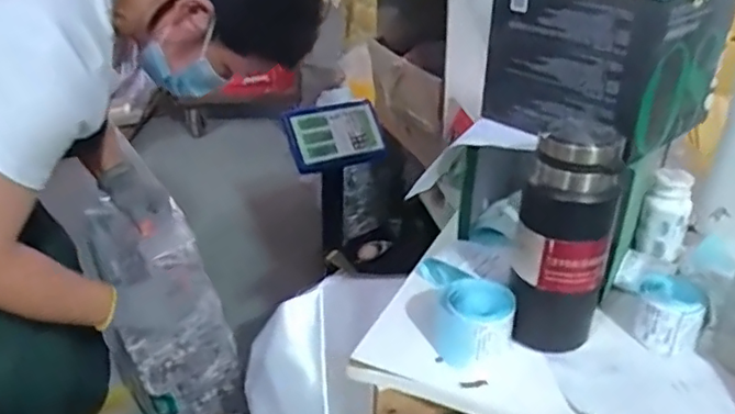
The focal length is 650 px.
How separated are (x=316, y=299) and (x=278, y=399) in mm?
188

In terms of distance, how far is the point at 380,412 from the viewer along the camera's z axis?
61.9cm

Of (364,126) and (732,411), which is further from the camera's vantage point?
(364,126)

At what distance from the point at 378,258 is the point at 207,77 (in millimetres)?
771

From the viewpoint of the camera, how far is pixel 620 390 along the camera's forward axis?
580mm

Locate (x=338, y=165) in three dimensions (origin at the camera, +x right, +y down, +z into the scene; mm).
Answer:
(-68, -99, 1537)

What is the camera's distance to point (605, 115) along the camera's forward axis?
1.960 ft

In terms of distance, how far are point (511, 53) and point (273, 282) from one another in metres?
1.18

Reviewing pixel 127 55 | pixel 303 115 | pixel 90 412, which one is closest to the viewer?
pixel 127 55

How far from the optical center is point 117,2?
2.487 feet

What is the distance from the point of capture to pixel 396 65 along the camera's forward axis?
1513mm

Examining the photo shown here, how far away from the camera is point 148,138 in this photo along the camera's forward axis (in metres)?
2.61

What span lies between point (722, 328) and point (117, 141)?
0.86m

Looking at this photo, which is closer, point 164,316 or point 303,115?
point 164,316

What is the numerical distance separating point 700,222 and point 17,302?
2.682 ft

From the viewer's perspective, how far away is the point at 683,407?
1.868 feet

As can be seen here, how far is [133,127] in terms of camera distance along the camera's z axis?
248.7 cm

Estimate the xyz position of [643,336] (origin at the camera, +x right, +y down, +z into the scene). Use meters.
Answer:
(0.264, 0.124, 0.626)

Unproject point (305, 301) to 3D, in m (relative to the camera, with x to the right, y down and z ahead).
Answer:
(-0.107, 0.165, 1.127)

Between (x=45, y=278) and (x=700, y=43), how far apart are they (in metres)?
0.76

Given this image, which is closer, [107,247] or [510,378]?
[510,378]

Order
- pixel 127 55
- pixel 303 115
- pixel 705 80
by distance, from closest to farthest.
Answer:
1. pixel 705 80
2. pixel 127 55
3. pixel 303 115

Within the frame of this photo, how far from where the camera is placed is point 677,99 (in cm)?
62.2
